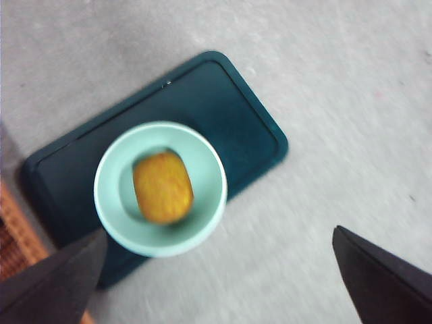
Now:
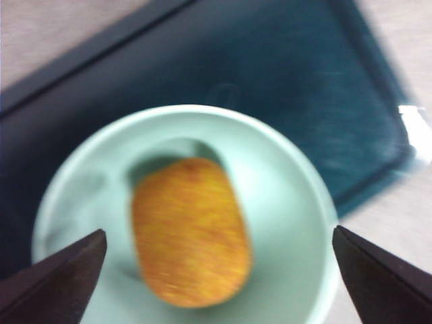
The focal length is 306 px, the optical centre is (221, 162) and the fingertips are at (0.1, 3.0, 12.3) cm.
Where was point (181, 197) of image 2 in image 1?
[157, 166]
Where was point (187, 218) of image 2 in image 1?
[160, 175]
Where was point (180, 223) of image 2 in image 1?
[156, 177]
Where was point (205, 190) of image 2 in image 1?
[168, 163]
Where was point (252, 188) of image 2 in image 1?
[193, 169]
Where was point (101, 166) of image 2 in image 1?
[120, 159]
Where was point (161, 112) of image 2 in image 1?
[148, 126]
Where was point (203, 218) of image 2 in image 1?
[167, 174]
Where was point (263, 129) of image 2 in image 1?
[195, 135]
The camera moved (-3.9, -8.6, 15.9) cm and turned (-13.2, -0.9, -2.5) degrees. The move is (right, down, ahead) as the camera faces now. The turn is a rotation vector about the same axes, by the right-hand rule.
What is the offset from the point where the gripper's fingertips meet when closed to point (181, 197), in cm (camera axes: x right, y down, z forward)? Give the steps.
In image 1: (157, 166)
Lens distortion: small
Corrected for the turn = (157, 166) rotated by (13.2, 0.9, 2.5) degrees = (162, 92)
Disparity in y = 92 − 197 = -105 px
Pixels from centre = 92 − 162 = -70 px
Depth = (focal length × move down − pixels from centre × move ahead) / disparity = (306 × (-8.6) − (-70) × 15.9) / (-105) = (-2631.6 − (-1113)) / (-105) = -1518.6 / (-105) = 14.5 cm
Right of the camera = (x − centre x) × depth / focal length = (181 − 221) × 14.5 / 306 = -1.9 cm
Down from the camera = (y − centre y) × depth / focal length = (197 − 162) × 14.5 / 306 = 1.7 cm
Offset = (right, down, depth) − fingertips = (-1.9, 1.7, 14.5) − (0.1, 3.0, 12.3) = (-2.0, -1.3, 2.2) cm
Between the fingers? no
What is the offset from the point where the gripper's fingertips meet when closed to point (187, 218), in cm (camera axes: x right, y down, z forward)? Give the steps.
In image 1: (160, 175)
Lens distortion: small
Corrected for the turn = (160, 175) rotated by (13.2, 0.9, 2.5) degrees = (165, 101)
Disparity in y = 101 − 218 = -117 px
Pixels from centre = 101 − 162 = -61 px
Depth = (focal length × move down − pixels from centre × move ahead) / disparity = (306 × (-8.6) − (-61) × 15.9) / (-117) = (-2631.6 − (-969.9)) / (-117) = -1661.7 / (-117) = 14.2 cm
Right of the camera = (x − centre x) × depth / focal length = (187 − 221) × 14.2 / 306 = -1.6 cm
Down from the camera = (y − centre y) × depth / focal length = (218 − 162) × 14.2 / 306 = 2.6 cm
Offset = (right, down, depth) − fingertips = (-1.6, 2.6, 14.2) − (0.1, 3.0, 12.3) = (-1.7, -0.4, 1.9) cm
Between the fingers? no
